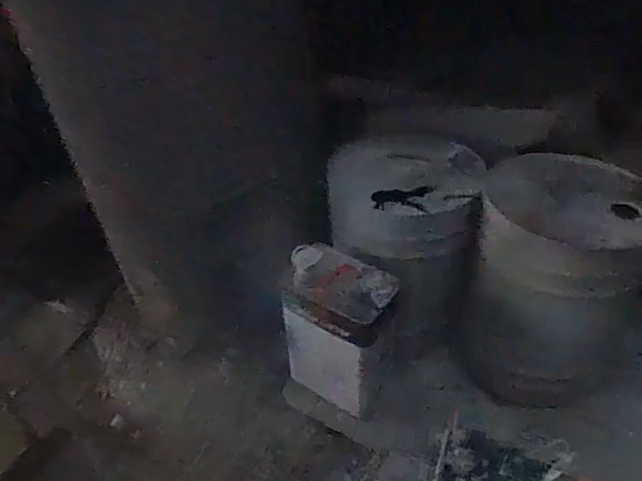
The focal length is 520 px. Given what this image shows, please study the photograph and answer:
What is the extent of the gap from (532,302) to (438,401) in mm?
226

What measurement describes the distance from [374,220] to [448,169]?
0.155 m

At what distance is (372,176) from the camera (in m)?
0.784

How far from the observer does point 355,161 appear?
2.575 ft

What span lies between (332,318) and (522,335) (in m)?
0.321

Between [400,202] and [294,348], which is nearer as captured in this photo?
[400,202]

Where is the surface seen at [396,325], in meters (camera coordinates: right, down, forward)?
(0.120, 0.135, 0.811)

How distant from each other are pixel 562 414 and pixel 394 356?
0.982ft

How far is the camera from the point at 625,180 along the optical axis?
2.650 ft

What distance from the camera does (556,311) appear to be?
84.0 cm

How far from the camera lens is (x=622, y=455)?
0.794 meters

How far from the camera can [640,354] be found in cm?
80.7

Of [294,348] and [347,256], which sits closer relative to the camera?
[347,256]

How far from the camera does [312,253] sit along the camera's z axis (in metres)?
0.776

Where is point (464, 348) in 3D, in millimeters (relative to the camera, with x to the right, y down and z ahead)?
(235, 177, 831)

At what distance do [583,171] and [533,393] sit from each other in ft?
1.231

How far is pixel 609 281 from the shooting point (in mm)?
824

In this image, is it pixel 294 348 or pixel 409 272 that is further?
pixel 294 348

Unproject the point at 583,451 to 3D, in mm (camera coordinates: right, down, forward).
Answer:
(425, 343, 810)

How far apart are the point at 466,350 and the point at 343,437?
280mm

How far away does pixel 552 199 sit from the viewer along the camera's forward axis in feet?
2.710
